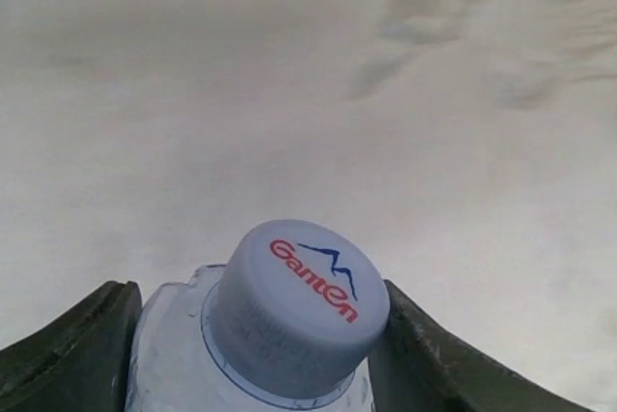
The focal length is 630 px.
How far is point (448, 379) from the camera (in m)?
0.086
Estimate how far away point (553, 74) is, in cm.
33.5
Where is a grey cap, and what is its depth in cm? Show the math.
Position in the image: (296, 309)
Endpoints: (226, 270), (363, 358)
Size in pixels = sqrt((363 - 226)^2 + (358 - 270)^2) = 163 px
Real size: about 3.3 cm
Distance = focal length * real size / size in pixels = 630 * 3.3 / 163 = 12.8 cm
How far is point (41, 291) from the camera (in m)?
0.245
